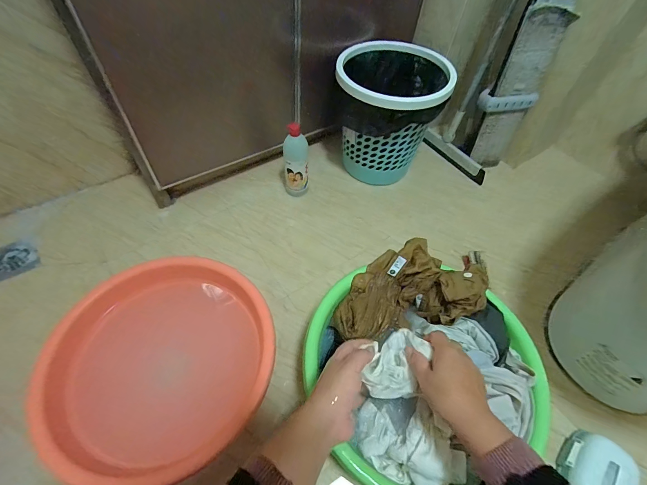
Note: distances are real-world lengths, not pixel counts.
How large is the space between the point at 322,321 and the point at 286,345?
0.140 metres

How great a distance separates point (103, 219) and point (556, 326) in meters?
1.021

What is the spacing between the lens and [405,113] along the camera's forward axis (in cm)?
68.8

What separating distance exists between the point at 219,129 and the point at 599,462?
974mm

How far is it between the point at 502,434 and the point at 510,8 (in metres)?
0.838

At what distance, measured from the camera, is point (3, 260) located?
70.6cm

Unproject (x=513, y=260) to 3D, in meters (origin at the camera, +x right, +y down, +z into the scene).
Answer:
(0.448, 0.043, 0.742)

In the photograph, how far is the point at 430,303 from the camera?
530 mm

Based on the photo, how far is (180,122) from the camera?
70.1 cm

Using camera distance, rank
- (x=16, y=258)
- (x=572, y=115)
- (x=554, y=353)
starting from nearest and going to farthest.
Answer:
(x=554, y=353) < (x=16, y=258) < (x=572, y=115)

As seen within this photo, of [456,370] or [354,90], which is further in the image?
[354,90]

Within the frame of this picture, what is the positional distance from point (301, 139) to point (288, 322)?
16.61 inches

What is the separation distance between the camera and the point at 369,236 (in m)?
0.760

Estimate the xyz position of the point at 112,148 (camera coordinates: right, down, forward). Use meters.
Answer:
(-0.541, -0.241, 0.807)

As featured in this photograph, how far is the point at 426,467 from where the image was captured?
396 mm

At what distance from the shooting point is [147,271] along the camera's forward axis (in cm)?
56.6

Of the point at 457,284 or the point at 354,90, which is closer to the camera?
the point at 457,284

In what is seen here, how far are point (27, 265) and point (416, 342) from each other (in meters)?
0.826

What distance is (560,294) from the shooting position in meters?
0.705

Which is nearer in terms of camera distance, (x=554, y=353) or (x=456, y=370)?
(x=456, y=370)

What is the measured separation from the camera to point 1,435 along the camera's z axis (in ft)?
1.694

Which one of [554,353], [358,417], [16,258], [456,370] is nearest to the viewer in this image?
[456,370]

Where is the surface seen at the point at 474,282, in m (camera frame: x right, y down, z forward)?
(0.242, 0.065, 0.506)
